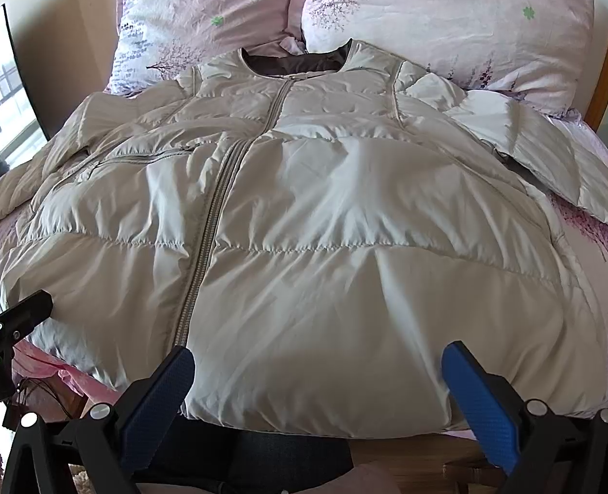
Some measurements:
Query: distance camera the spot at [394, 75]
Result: 41 centimeters
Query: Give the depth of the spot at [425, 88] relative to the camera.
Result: 38 centimeters
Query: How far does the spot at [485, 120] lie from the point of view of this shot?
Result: 32 centimeters
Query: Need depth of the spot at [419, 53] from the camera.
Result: 39 centimeters
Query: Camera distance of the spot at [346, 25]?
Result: 41 centimeters
